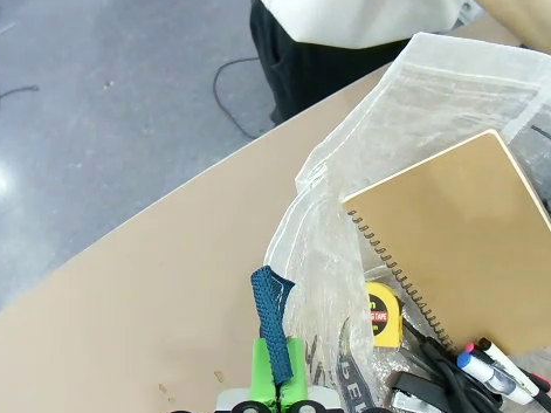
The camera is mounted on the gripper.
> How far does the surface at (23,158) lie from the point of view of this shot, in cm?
158.5
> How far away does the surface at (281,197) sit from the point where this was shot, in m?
0.426
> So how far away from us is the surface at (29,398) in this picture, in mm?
376
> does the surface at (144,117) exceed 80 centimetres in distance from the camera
yes
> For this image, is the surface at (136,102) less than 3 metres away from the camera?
yes
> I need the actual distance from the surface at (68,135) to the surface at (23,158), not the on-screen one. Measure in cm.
23.2
